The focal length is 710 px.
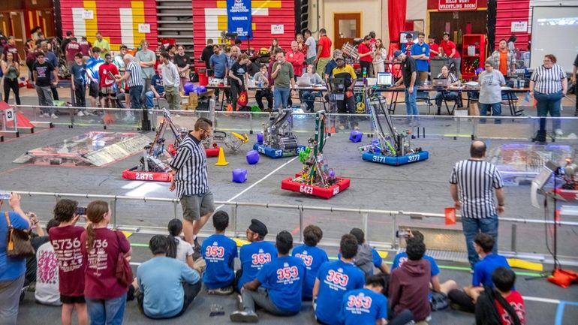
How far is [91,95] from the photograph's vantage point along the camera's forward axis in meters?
22.6

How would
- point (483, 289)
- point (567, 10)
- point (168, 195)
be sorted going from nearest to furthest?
point (483, 289) < point (168, 195) < point (567, 10)

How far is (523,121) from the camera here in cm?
1602

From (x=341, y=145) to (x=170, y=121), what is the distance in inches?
181

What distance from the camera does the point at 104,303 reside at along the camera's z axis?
6957mm

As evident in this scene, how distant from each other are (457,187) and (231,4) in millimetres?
21469

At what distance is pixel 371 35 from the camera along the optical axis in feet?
81.7

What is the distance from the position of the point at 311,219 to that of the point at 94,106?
1476 cm

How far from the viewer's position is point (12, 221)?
7223 millimetres

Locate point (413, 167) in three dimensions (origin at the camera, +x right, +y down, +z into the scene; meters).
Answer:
(2.62, 0.09, 14.98)

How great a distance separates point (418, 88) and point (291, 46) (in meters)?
7.19

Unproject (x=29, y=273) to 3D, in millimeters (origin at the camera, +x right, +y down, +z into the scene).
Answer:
(-3206, 1373, 8789)

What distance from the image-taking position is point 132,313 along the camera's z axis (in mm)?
8148

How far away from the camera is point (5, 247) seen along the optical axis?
285 inches

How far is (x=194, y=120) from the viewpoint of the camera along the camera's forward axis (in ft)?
56.6

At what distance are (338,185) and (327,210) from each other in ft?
10.3

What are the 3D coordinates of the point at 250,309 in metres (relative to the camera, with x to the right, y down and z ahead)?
(-0.43, 1.64, 7.94)

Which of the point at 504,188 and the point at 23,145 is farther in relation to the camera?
the point at 23,145

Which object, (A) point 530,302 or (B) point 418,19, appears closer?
(A) point 530,302

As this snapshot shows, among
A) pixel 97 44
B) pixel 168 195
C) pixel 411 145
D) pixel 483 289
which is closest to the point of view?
pixel 483 289

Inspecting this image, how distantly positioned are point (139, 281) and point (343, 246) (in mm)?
2364

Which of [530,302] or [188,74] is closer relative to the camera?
[530,302]

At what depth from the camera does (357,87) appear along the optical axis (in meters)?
20.7
